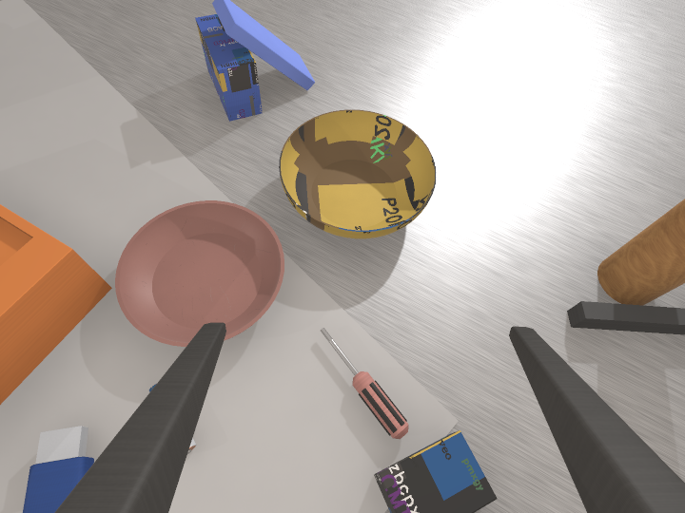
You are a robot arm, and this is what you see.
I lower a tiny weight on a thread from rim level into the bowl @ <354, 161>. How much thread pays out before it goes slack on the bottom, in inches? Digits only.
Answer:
1.3
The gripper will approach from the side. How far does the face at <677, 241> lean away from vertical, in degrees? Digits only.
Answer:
0
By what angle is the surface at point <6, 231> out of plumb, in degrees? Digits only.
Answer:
90
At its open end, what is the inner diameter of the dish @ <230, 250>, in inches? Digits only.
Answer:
4.2
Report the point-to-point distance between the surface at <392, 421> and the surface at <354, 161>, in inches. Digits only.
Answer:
8.4
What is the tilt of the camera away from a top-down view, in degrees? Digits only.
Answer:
29
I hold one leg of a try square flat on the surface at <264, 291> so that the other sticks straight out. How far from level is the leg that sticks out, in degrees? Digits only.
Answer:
48
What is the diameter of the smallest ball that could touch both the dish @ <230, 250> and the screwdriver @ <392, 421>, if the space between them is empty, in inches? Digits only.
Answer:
1.5
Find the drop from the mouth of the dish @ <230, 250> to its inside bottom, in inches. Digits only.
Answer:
0.7
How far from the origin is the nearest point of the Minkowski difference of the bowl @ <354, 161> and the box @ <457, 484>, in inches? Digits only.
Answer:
5.3
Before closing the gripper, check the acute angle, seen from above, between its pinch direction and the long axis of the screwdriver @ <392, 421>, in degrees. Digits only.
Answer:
52
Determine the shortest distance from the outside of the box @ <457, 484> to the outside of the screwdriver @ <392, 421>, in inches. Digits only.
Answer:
0.4
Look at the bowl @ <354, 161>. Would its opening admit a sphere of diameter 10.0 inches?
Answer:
No.
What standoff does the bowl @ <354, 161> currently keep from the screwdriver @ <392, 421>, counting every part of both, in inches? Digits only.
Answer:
2.6
